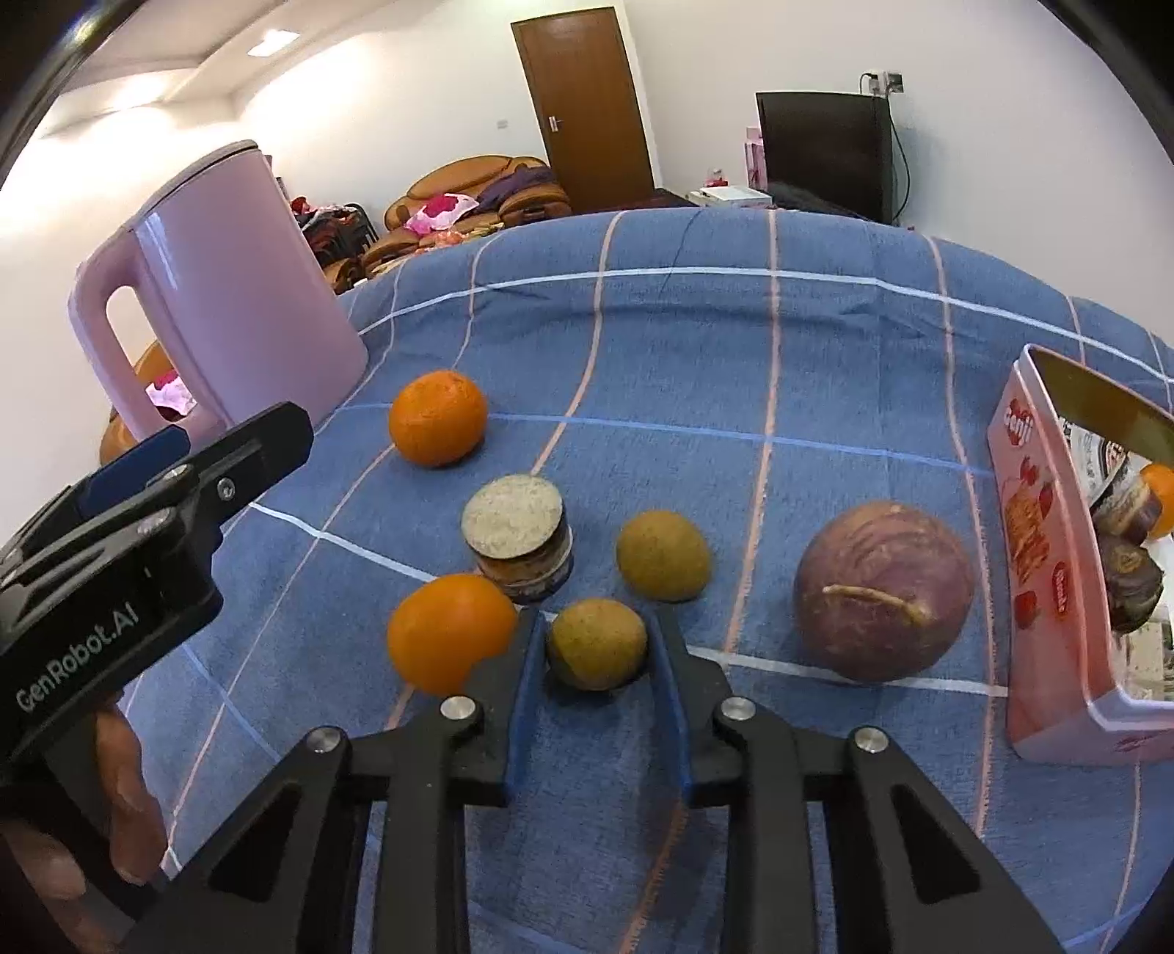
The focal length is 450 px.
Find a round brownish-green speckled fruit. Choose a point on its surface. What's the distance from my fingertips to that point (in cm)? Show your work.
Where the fingertips would meet: at (595, 630), depth ≈ 12.9 cm
Round brownish-green speckled fruit: at (662, 555), depth ≈ 12.4 cm
Forward = object depth − fingertip depth = 12.4 − 12.9 = -0.5 cm
Right of the fingertips ≈ 1.9 cm
Down from the fingertips ≈ -2.3 cm
Distance = √(forward² + right² + down²) = √((-0.5)² + 1.9² + (-2.3)²) = 3.0 cm
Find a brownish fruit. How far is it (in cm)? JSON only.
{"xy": [882, 581], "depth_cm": 8.1}
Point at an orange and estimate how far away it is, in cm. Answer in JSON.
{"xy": [458, 621], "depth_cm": 11.3}
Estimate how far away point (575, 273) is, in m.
0.223
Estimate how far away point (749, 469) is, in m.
0.161
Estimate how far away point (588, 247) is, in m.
0.221
